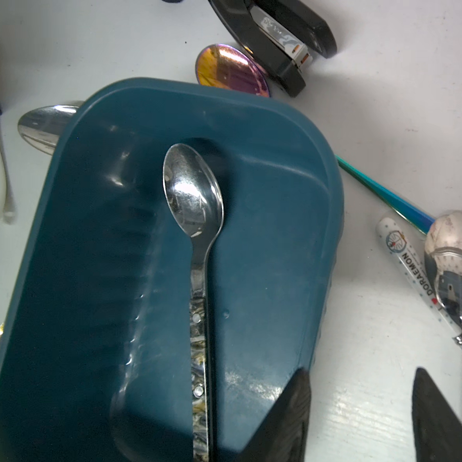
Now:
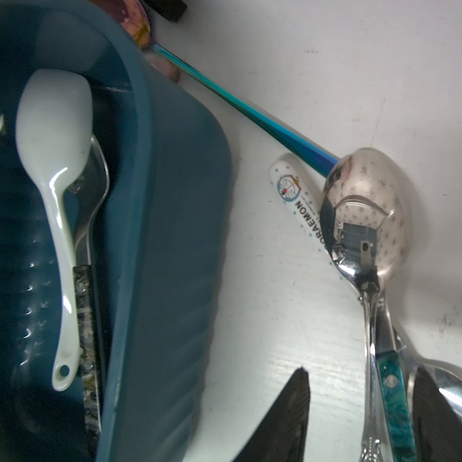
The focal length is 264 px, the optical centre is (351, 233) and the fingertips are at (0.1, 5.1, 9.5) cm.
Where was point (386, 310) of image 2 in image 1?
out of view
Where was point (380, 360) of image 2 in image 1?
out of view
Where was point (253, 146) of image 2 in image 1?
[357, 203]
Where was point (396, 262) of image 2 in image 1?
out of view
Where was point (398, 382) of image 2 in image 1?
out of view
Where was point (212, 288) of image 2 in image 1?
[320, 324]
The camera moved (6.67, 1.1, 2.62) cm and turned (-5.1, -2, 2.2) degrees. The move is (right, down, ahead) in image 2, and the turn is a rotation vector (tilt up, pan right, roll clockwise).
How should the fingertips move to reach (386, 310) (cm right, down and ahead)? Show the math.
Match in image 1: out of view, so can't triangulate
Depth by eye: about 13.3 cm
Right of the camera: about 1.7 cm
Down from the camera: about 3.6 cm
From the fingertips = (right, down, depth) - fingertips = (1.7, 3.6, 13.3) - (0.1, 5.1, 9.5) = (1.6, -1.5, 3.8) cm
Between the fingers? no
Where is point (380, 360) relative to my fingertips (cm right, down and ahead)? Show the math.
Match in image 1: out of view, so can't triangulate
Depth by eye: about 13.0 cm
Right of the camera: about 1.4 cm
Down from the camera: about 5.8 cm
From the fingertips = (right, down, depth) - fingertips = (1.4, 5.8, 13.0) - (0.1, 5.1, 9.5) = (1.3, 0.7, 3.5) cm
Between the fingers? no
